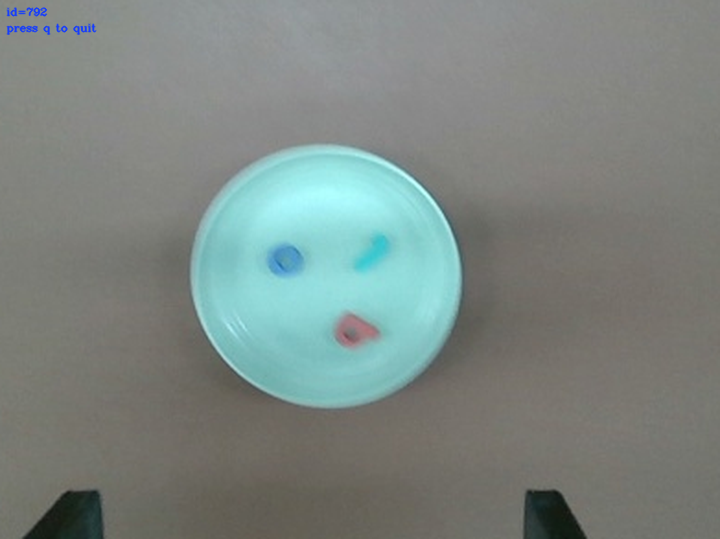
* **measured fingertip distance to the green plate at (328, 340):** 15.4 inches
